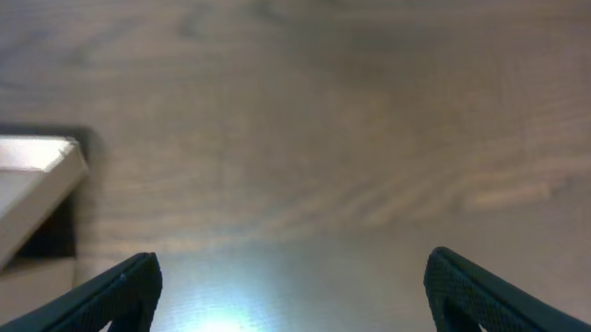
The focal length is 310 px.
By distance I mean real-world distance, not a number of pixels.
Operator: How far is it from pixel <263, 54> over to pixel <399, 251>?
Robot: 26.8 cm.
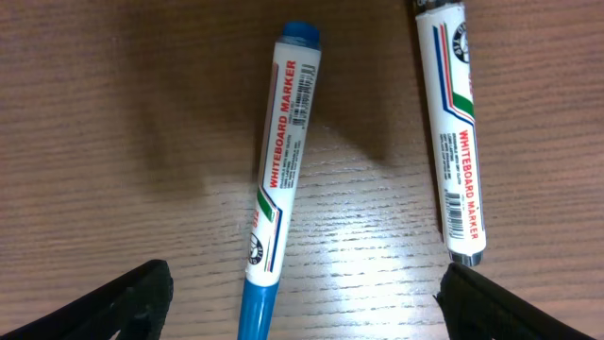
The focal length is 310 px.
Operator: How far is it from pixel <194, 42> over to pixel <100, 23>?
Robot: 3.4 cm.
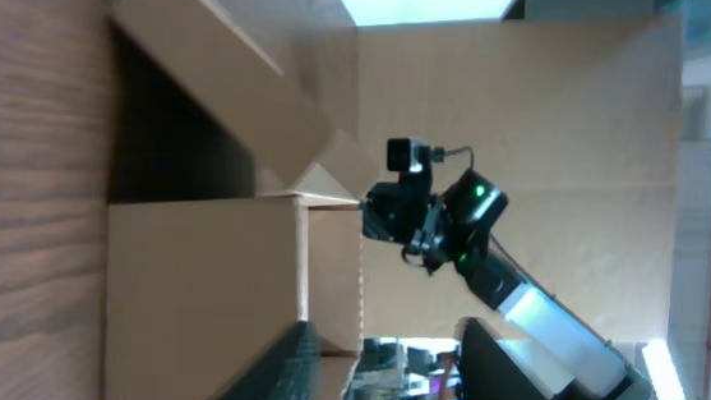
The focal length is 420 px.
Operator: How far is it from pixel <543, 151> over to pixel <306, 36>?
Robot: 67.5 cm.
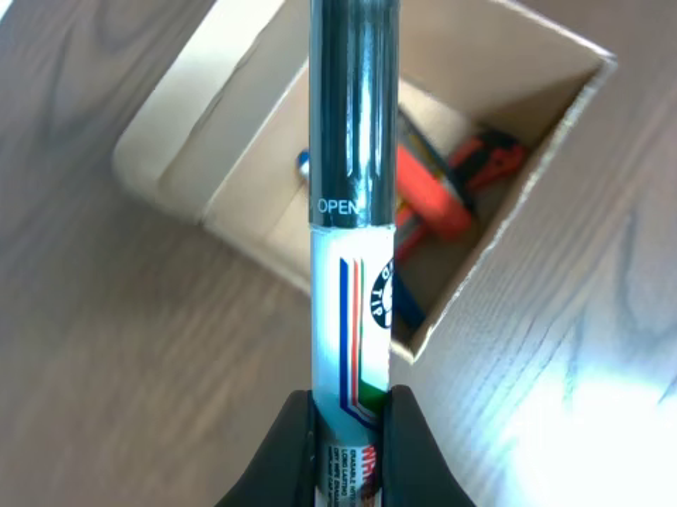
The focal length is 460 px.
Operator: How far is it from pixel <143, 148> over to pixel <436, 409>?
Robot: 30.1 cm.
